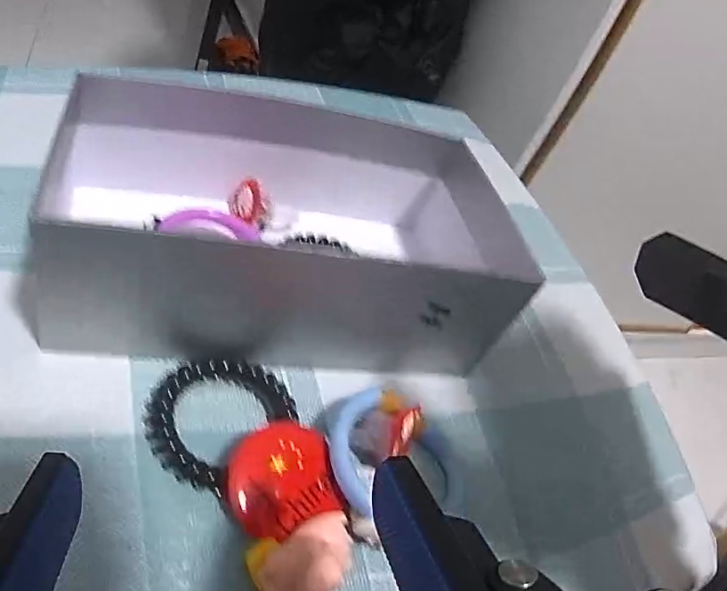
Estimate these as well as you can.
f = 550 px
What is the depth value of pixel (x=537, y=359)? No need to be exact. It's about 27 centimeters away.
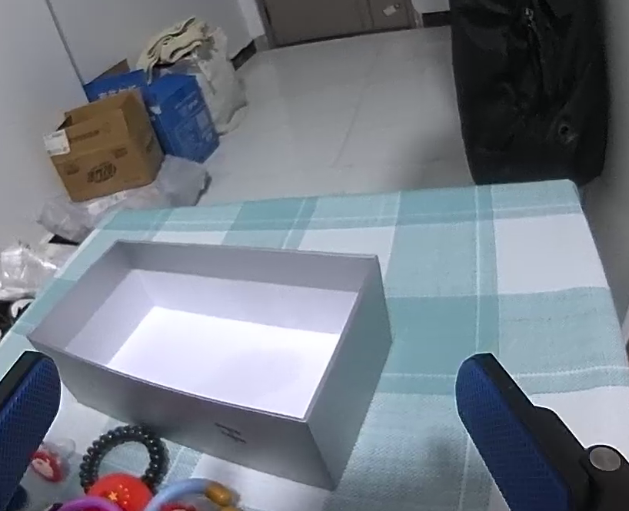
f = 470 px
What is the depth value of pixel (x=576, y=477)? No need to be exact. It's about 6 centimeters away.
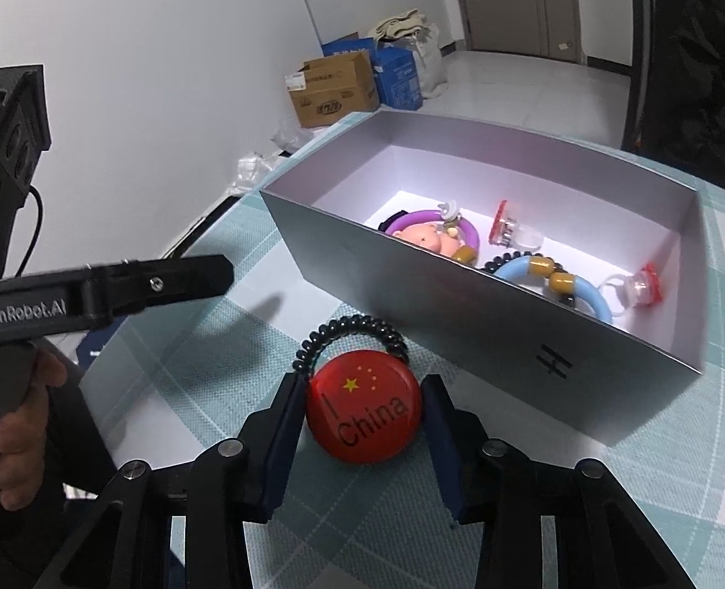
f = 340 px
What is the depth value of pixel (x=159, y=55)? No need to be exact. It's about 65 centimeters away.
